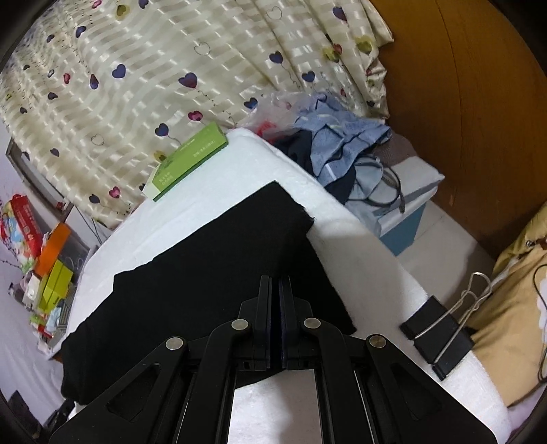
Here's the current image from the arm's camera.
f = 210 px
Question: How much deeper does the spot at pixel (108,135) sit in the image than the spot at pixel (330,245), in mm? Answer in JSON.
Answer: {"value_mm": 313}

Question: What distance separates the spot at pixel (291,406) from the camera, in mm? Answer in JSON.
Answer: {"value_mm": 101}

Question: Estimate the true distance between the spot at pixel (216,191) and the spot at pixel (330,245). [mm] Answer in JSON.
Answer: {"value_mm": 219}

